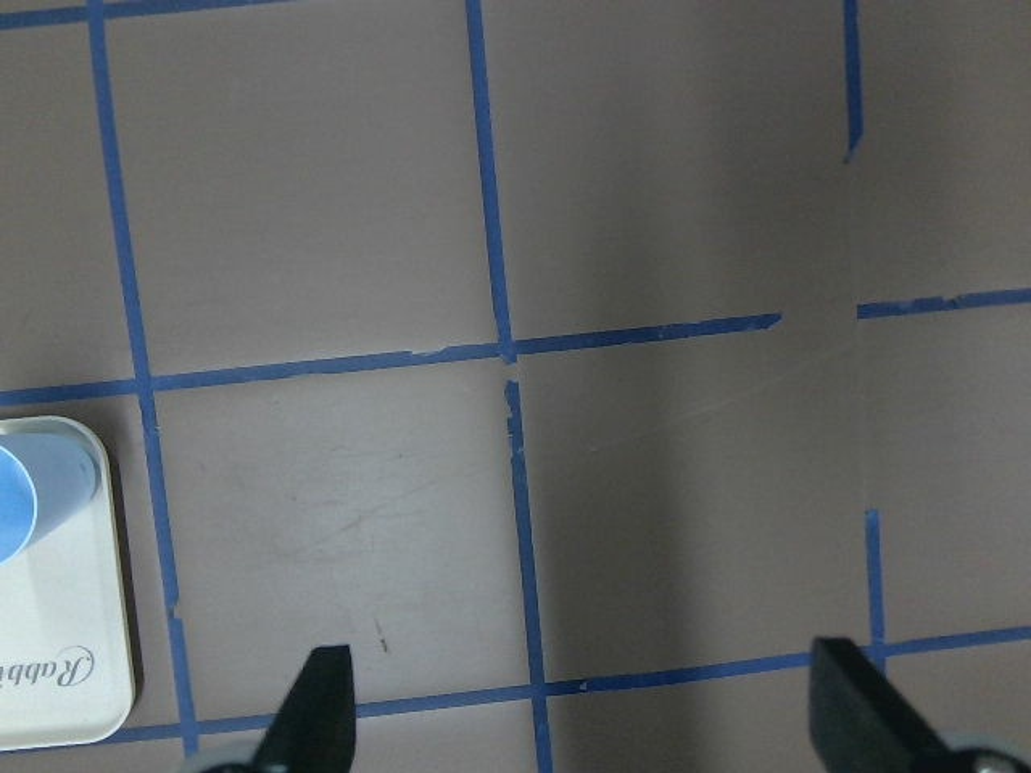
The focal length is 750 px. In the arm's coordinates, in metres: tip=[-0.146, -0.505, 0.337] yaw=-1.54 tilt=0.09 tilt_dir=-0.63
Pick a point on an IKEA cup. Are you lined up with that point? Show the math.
IKEA cup: pixel (49, 474)
Spot straight below the gripper: (515, 452)
Offset right in the picture ≈ -0.274 m
Offset up in the picture ≈ 0.002 m
Picture right, in the arm's axes = (cos(yaw), sin(yaw)) = (cos(-1.54), sin(-1.54)) = (0.031, -1.000)
Picture up, in the arm's axes = (-sin(yaw), cos(yaw)) = (1.000, 0.031)
Move = offset right × picture right + offset up × picture up = -0.274 × (0.031, -1.000) + 0.002 × (1.000, 0.031) = (-0.006, 0.274) m
Target = tip + move = (-0.146, -0.505) + (-0.006, 0.274) = (-0.152, -0.231) m
Distance to move = √((-0.006)² + 0.274²) = 0.274 m
Lined up (within 0.02 m)? 0.274 ≥ 0.02, so no
